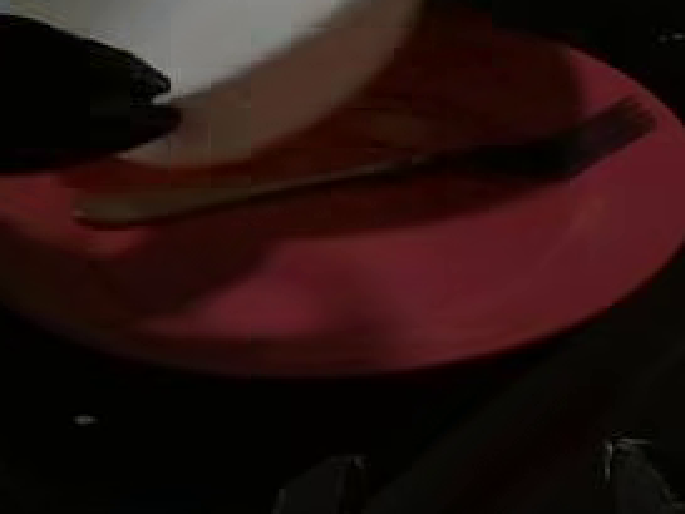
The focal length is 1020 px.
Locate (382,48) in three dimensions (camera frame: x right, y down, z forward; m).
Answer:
(0.011, -0.056, 0.277)

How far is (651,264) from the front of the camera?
26.2cm

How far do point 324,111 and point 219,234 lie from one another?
0.050 m

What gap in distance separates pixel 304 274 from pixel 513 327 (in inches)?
2.47

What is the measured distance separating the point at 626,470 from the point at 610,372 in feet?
0.633

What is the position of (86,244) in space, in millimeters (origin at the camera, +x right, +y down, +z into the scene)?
(-72, -4, 294)

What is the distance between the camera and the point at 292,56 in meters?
0.258

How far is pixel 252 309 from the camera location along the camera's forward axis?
268 mm

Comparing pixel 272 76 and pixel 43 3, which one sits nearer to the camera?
pixel 272 76

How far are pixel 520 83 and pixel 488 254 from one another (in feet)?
0.311

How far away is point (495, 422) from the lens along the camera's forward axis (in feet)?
0.847

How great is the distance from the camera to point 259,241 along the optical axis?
0.296m

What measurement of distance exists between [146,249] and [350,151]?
0.084 metres

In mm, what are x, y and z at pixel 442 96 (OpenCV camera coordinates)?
(36, -58, 366)

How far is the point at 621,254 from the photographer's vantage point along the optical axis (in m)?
0.274

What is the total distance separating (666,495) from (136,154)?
0.201m

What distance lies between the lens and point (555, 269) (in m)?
0.277

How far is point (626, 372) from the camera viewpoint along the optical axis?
0.289 m

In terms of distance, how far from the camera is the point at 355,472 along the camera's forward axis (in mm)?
97
